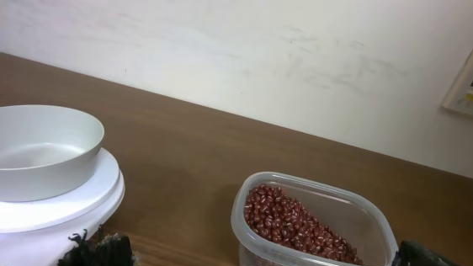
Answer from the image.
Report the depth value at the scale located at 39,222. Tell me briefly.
Looks like 23.5 cm.

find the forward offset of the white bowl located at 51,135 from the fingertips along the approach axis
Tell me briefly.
21.3 cm in the pointing direction.

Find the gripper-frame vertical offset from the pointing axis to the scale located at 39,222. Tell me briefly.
It's 8.3 cm down.

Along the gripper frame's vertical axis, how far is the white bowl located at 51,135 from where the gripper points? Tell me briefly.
Move 4.0 cm down.

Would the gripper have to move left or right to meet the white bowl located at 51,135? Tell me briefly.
Confirmed: left.

